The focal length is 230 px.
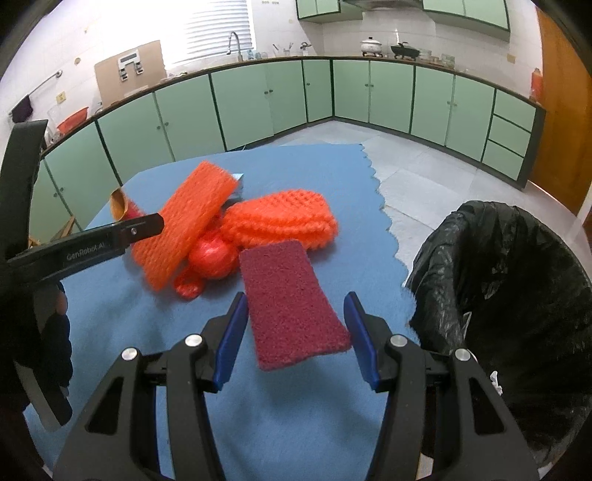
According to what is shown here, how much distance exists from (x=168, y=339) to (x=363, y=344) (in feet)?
0.55

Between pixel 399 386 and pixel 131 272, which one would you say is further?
pixel 131 272

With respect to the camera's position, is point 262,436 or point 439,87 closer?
point 262,436

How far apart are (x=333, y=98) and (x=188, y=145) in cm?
160.1

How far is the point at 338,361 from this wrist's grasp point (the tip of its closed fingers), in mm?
58

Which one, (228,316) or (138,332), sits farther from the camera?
(138,332)

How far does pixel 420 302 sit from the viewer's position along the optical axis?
6.44 inches

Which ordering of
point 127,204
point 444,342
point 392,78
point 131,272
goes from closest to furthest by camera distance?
point 444,342, point 127,204, point 131,272, point 392,78

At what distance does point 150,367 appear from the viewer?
0.197ft

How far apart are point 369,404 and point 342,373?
0.101ft

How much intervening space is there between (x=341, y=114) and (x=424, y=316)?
248.3 centimetres

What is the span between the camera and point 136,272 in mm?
223

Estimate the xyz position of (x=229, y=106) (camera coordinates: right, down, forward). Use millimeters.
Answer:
(-514, -1024, 1436)

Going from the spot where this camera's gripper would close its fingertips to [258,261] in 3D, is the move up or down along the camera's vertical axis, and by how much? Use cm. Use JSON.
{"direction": "up", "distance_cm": 2.5}

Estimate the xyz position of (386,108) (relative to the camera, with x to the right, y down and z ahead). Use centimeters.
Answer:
(83.2, -124.5, 172.5)

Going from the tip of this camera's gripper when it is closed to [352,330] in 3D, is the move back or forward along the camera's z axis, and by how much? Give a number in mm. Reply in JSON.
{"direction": "back", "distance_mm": 32}

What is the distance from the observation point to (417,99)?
144.8cm

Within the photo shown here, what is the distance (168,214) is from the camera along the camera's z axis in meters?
0.19

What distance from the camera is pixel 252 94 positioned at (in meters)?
1.50

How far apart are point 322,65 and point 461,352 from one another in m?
2.47

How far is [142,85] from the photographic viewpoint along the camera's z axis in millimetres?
1028

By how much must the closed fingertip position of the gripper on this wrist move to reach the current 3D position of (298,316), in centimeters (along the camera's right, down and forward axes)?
(0.0, 0.0, -2.2)

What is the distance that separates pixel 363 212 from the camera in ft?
0.84

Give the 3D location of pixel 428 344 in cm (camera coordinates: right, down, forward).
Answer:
(9.7, 7.5, 13.5)

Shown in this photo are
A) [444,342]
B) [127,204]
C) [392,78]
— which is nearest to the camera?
[444,342]

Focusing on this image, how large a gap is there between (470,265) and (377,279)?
0.16 m

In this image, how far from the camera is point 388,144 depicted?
65.36 inches
